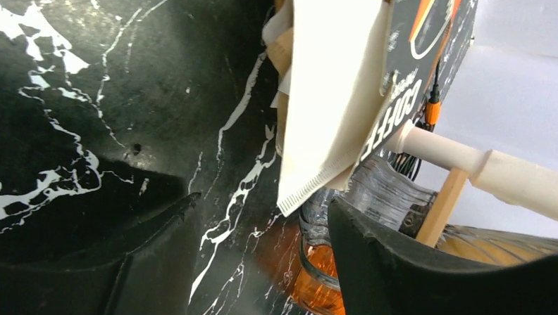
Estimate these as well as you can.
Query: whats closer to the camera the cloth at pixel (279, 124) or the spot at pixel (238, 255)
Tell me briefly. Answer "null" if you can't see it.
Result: null
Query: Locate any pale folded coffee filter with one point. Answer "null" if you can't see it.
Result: (329, 98)
